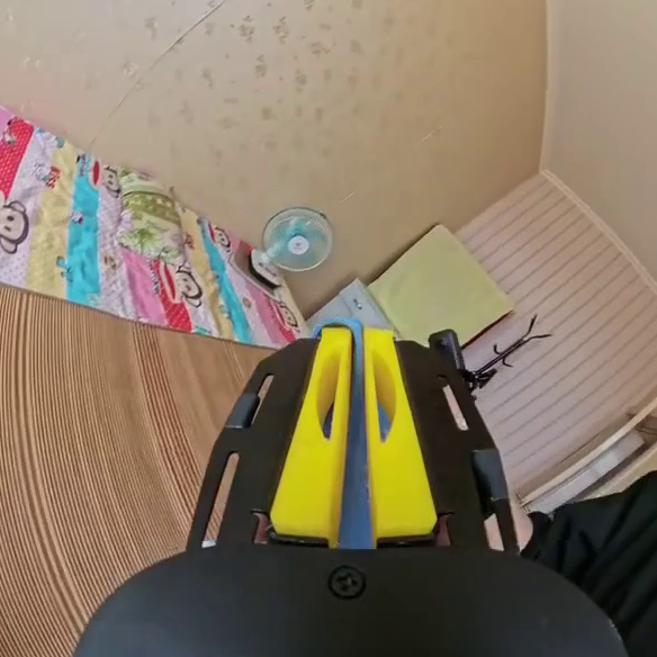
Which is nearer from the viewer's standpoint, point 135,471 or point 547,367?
point 135,471

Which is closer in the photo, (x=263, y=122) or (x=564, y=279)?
(x=263, y=122)

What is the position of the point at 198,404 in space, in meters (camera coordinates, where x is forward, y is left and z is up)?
(0.777, 0.341, -0.194)

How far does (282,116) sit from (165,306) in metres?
0.936

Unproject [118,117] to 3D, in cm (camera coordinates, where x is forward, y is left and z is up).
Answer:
(86.2, 78.3, 75.6)

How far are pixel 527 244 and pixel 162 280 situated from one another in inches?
106.22

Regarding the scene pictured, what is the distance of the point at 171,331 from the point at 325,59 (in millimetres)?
1199

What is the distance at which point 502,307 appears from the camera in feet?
7.004

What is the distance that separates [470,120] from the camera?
1.524 metres

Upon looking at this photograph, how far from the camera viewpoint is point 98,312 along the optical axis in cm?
67.1

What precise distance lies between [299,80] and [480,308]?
75.91 inches

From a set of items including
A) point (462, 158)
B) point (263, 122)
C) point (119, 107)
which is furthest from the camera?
point (462, 158)

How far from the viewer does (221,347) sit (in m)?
1.003

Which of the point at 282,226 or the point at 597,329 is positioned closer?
the point at 282,226

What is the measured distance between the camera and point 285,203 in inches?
64.04

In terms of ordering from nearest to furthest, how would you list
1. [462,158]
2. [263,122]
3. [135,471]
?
[135,471] → [263,122] → [462,158]

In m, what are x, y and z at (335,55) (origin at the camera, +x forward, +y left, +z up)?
(1.029, 0.004, 1.132)

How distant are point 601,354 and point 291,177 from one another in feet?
8.755

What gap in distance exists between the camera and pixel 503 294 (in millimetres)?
2144

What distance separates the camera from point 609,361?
6.355ft

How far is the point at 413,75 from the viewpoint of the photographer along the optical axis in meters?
1.217

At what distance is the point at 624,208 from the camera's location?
4.944 feet

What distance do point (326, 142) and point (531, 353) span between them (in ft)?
7.110
